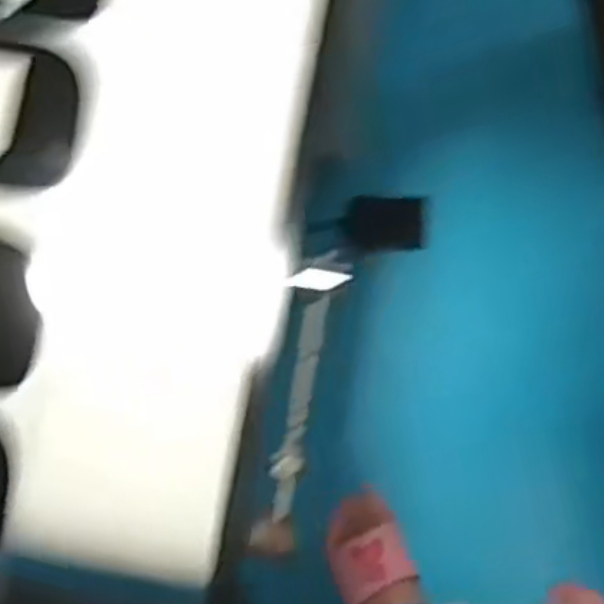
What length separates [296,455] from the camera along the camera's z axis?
1.755 ft

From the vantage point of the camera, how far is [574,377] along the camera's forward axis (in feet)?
4.280

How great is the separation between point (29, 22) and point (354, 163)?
0.725 meters

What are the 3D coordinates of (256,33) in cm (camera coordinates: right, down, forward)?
(-2.6, -15.2, 54.3)

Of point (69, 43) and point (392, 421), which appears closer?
point (69, 43)

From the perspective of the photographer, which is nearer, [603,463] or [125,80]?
[125,80]

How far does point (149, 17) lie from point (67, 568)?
31.9cm

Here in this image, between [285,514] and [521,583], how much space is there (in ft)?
2.742

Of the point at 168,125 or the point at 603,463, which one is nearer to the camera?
the point at 168,125

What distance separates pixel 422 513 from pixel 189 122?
85.1 cm

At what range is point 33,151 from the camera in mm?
539

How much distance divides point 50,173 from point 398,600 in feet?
2.865

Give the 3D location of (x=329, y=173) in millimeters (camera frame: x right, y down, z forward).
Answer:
(34, -164, 1231)

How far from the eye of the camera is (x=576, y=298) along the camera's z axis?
130.0 cm

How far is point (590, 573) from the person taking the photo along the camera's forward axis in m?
1.275

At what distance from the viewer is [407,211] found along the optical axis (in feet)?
4.163

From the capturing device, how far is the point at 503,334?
4.253ft

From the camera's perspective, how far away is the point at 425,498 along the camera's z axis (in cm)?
127.2

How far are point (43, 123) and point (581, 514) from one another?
0.990 m

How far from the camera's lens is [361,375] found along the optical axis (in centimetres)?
126.3

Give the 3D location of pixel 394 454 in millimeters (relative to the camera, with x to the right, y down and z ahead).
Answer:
(122, 204, 1269)
